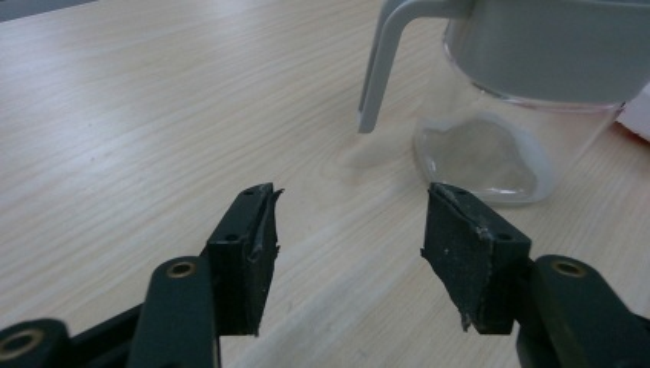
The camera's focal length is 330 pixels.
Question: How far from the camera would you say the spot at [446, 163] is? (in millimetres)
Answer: 183

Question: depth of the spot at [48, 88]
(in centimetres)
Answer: 24.1

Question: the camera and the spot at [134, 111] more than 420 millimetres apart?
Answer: no

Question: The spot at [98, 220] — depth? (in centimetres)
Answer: 16.6

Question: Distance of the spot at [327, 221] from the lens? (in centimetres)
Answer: 17.2

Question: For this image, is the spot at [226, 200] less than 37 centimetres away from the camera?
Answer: yes

